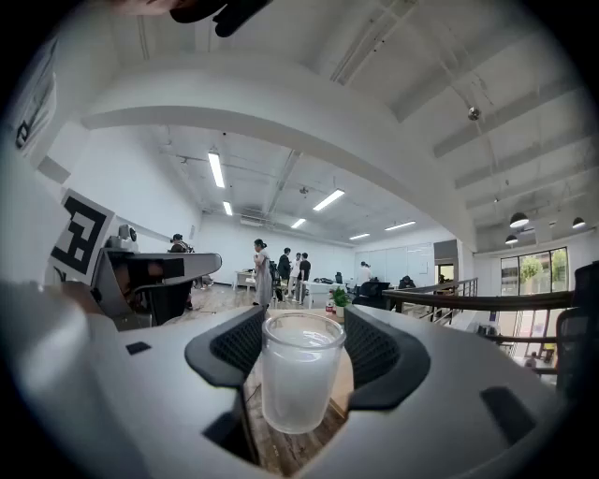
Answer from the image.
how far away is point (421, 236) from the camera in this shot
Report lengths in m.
4.745 meters.
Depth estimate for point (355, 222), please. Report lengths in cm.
680.8 centimeters.
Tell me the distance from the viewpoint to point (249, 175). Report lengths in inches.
143.5 inches.
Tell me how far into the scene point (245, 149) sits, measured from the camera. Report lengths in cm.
269.9 centimeters.
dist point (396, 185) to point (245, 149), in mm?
2997 millimeters.
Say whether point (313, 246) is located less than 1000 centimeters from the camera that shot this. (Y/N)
Y.
